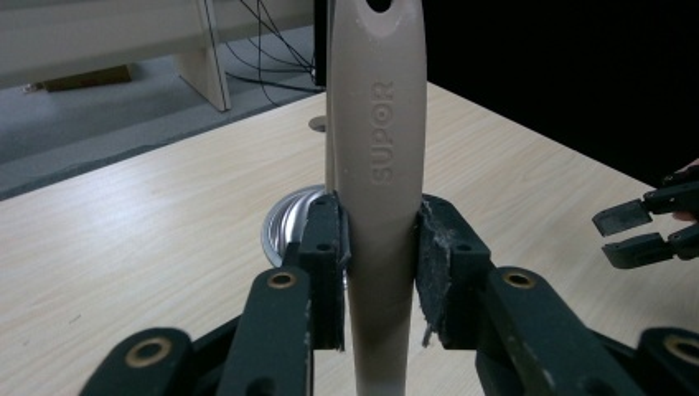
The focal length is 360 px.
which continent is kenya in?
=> kenya is in africa.
The spot at (294, 76) and the point seen at (376, 165): which is further from the camera?
=> The spot at (294, 76).
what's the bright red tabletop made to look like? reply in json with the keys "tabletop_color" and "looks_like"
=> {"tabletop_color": "light tan, not bright red", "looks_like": "wood"}
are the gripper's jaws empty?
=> no, they're holding something
The spot at (73, 127) vs the spot at (172, 179): is the first one farther from the camera? Return a boolean.
=> True
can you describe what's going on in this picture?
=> a black robot gripper is holding a pale handle upright over a light wood tabletop, with a shiny metal round thing partly hidden behind it. another black gripper pokes in from the right. in the background there's a grey floor with some loose black cables and part of another desk.
